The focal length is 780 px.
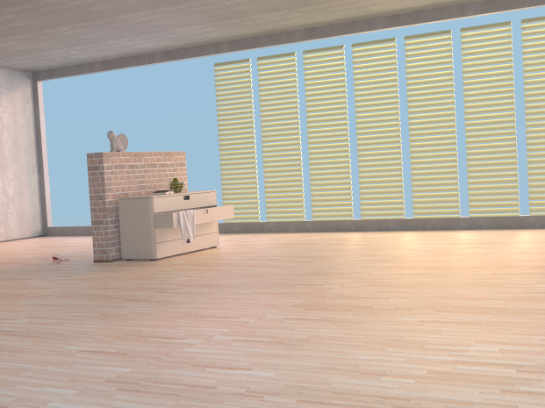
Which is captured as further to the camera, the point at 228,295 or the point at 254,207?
the point at 254,207

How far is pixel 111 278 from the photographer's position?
618cm

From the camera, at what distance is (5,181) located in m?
11.0

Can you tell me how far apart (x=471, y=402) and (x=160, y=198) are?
5.21 meters

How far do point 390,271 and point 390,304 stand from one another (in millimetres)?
1360

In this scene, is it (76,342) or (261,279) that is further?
(261,279)

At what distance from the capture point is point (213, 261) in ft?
22.8

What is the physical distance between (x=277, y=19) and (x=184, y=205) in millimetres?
2496

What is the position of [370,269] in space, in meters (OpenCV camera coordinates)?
(0.73, 0.49, 5.84)

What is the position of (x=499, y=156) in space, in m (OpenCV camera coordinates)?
(2.46, -0.51, 8.53)

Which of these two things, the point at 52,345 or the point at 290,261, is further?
the point at 290,261

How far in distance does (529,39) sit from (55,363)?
21.7 ft

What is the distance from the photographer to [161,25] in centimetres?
862

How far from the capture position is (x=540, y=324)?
3.64 m

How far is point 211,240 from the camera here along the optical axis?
322 inches

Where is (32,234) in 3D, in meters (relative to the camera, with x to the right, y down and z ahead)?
(-3.57, 0.46, 11.45)

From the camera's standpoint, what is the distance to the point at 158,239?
24.1ft

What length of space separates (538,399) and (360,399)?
57 cm

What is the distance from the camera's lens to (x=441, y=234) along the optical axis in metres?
8.30

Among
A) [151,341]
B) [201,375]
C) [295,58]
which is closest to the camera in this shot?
[201,375]

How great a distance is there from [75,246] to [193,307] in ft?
17.0

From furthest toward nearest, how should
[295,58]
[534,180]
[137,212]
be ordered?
[295,58] > [534,180] > [137,212]

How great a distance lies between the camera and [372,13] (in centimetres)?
877
